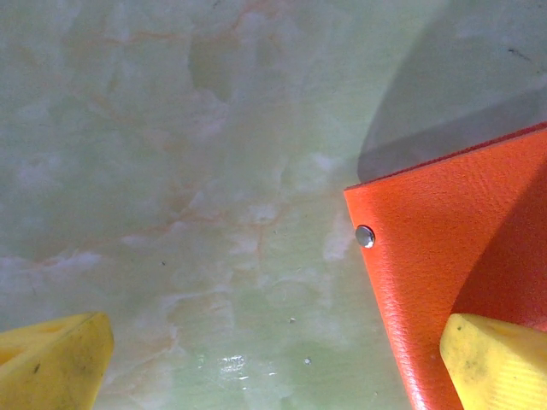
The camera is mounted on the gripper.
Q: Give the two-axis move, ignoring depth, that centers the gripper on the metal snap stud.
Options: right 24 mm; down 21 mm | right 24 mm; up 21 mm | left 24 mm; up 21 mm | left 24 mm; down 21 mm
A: right 24 mm; up 21 mm
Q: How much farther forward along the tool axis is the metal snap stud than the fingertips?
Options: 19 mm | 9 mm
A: 9 mm
